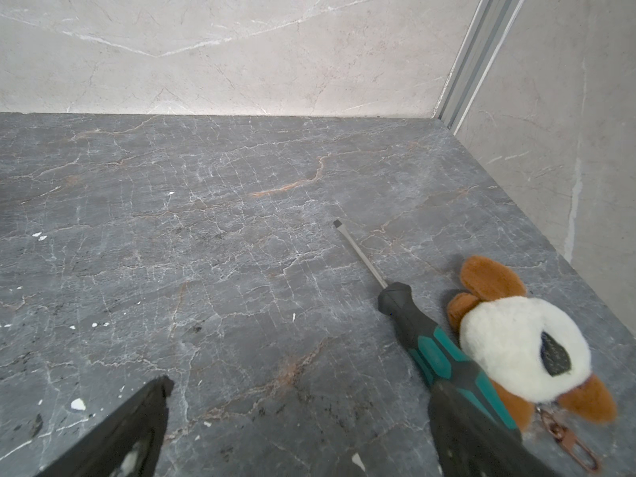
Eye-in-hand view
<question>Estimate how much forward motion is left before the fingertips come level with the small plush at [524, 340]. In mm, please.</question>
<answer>About 57 millimeters.</answer>
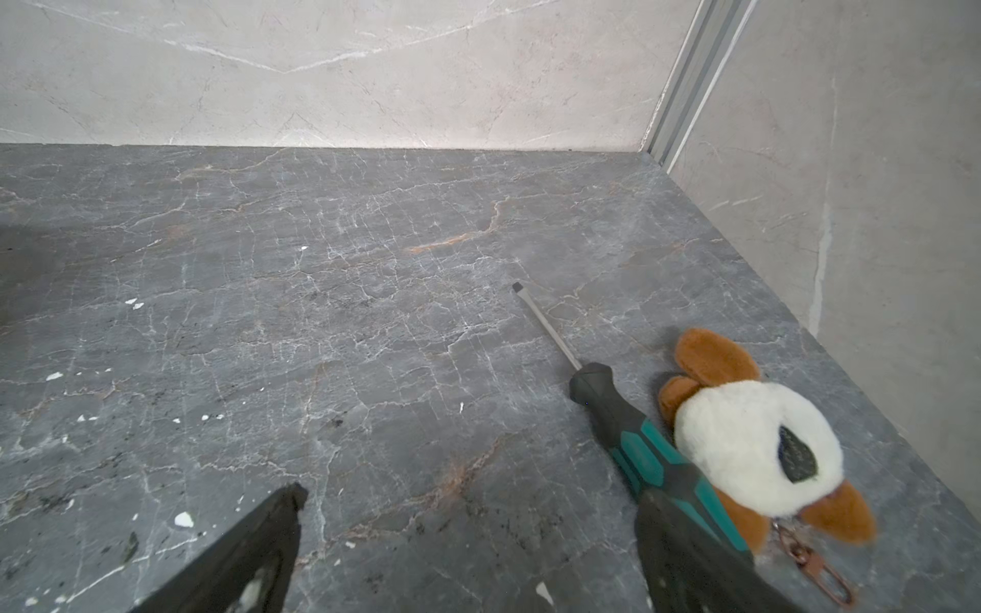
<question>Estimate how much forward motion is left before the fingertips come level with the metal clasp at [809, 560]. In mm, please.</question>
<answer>About 33 millimeters.</answer>
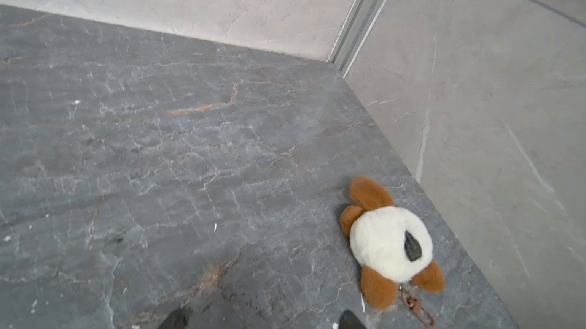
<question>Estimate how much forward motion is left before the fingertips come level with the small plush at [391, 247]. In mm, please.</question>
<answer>About 98 millimeters.</answer>
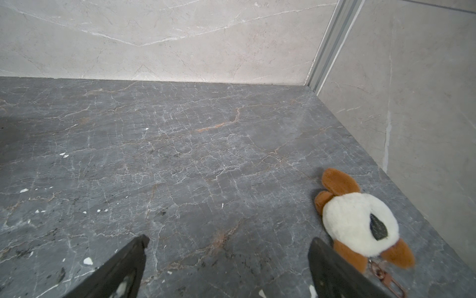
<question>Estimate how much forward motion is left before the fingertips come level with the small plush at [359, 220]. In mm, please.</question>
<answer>About 59 millimeters.</answer>
